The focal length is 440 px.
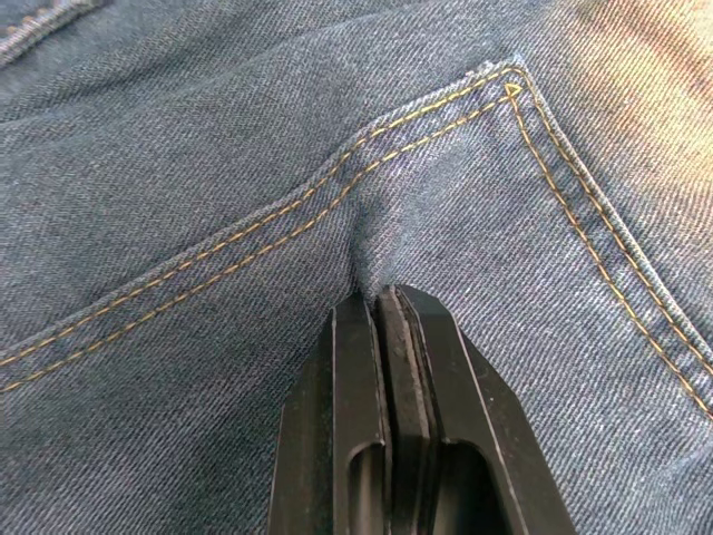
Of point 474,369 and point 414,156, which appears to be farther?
point 414,156

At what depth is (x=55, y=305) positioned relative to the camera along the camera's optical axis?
0.09 m

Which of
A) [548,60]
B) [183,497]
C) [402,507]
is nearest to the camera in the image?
[402,507]

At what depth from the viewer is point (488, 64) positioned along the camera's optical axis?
104 millimetres

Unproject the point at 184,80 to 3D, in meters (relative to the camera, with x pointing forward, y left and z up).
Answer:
(0.105, 0.042, 0.044)

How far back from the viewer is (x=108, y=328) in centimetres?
9.0

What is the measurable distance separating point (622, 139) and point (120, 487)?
13.3 centimetres

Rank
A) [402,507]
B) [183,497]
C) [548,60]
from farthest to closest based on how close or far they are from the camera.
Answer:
1. [548,60]
2. [183,497]
3. [402,507]

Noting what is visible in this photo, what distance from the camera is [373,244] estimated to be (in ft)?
0.30

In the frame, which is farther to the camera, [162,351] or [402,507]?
[162,351]

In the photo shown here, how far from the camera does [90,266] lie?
92mm

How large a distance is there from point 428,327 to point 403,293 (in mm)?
12

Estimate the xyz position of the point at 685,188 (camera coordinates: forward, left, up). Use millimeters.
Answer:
(100, -76, 17)

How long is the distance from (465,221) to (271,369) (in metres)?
0.05

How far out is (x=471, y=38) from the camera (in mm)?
104

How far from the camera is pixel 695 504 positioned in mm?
85

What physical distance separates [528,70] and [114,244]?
0.340 feet

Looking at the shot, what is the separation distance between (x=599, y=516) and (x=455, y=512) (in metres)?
0.04

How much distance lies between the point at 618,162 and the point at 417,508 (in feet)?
0.29

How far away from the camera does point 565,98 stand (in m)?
0.10

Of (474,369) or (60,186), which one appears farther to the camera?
(60,186)

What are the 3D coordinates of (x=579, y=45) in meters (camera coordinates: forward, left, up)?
(0.108, -0.056, 0.054)

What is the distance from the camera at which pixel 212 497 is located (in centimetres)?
8.3
